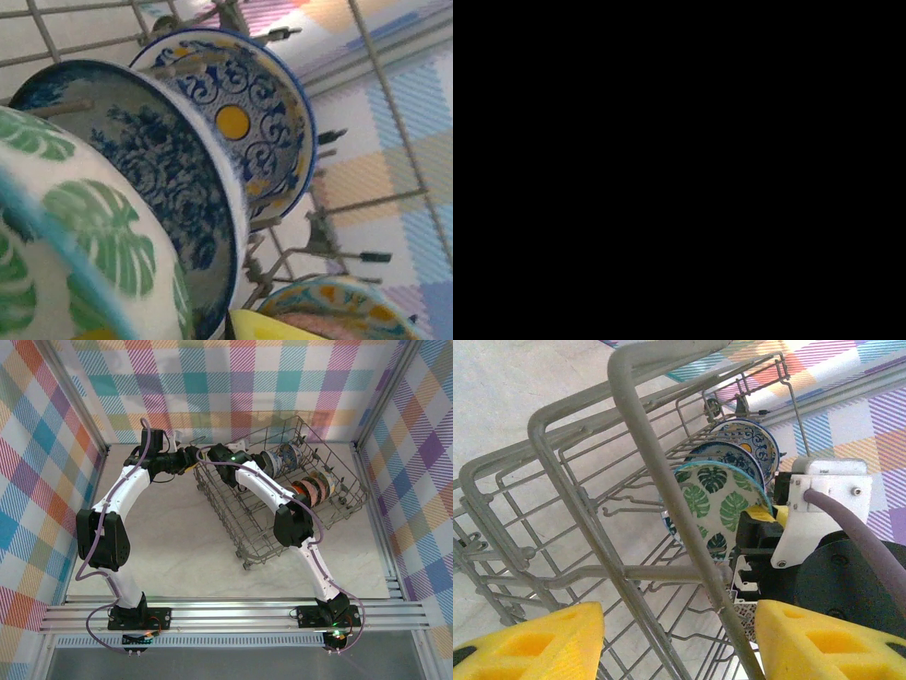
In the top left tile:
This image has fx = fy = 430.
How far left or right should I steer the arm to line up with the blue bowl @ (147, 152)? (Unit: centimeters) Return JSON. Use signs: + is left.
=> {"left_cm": 2.2}
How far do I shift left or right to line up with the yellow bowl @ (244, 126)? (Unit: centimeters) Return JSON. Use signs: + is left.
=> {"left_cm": -3.2}
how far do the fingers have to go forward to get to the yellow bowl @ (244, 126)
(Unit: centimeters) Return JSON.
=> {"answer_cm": 19.3}
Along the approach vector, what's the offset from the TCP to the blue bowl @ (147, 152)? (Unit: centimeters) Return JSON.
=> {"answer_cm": 11.1}
